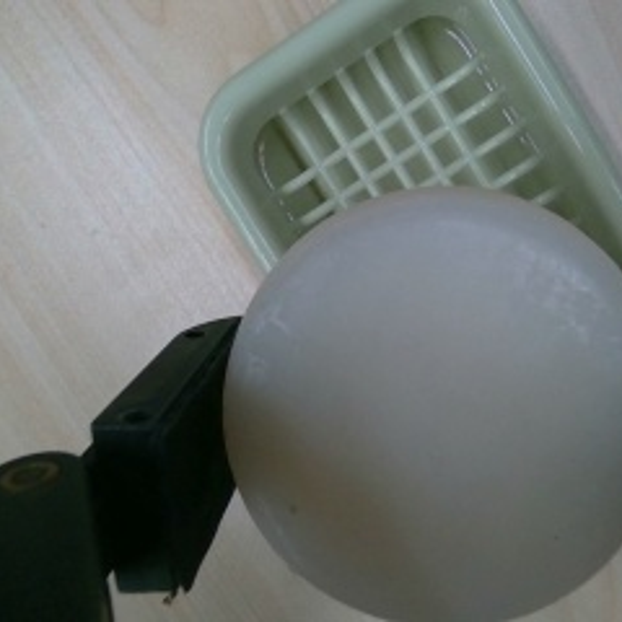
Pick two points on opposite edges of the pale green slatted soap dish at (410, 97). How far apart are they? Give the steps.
Actual span ≈ 9.8 cm
Edge pixels: (208, 109), (613, 166)
Apparent span = √((613 - 208)² + (166 - 109)²) = 409 px
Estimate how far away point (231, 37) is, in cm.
16.4
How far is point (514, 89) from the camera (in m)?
0.138
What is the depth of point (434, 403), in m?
0.075
